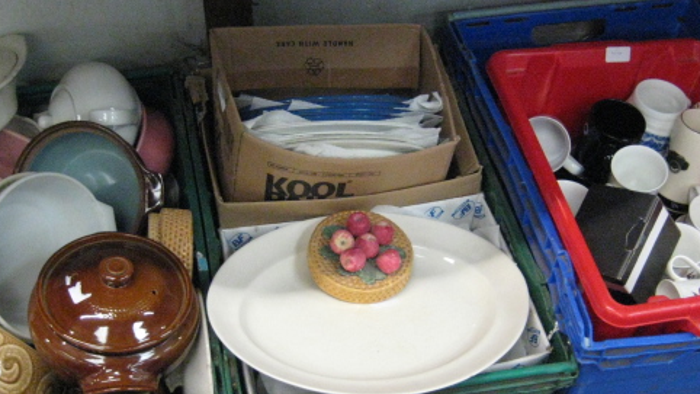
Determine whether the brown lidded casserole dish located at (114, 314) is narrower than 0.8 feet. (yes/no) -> yes
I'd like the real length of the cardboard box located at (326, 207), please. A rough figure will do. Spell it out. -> one foot
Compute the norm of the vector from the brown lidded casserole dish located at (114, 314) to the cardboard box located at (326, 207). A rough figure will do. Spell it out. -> one foot
